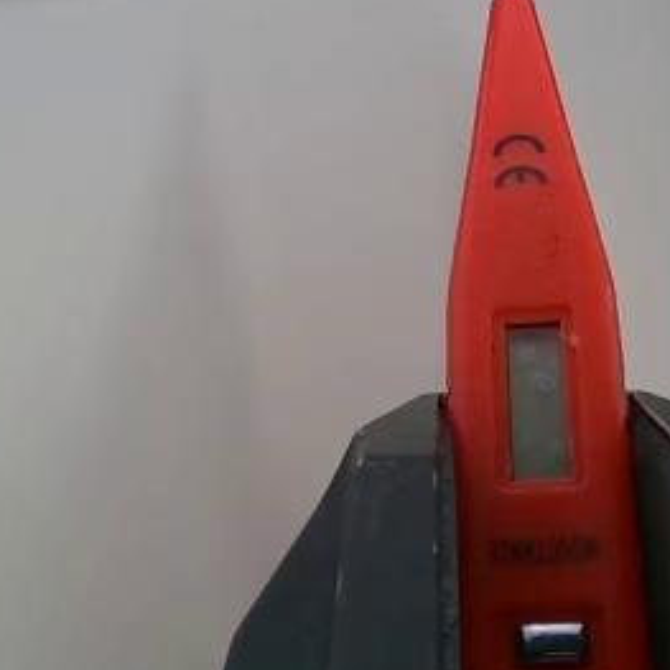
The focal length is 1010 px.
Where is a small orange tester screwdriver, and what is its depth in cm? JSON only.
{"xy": [528, 406], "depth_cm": 8.8}
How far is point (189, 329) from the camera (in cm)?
15.2
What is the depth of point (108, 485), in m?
0.14
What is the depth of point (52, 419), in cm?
14.1
